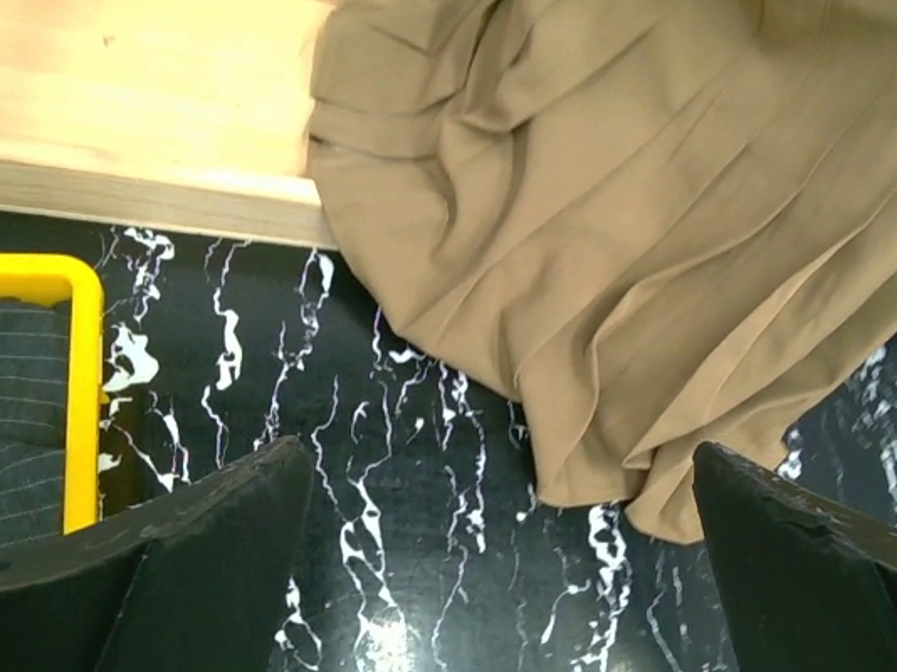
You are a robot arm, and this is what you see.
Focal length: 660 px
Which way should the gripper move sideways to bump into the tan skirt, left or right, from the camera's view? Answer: Right.
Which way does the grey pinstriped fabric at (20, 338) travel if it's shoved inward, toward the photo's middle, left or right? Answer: Right.
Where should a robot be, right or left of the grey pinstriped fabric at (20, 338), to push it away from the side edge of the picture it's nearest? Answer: Left.
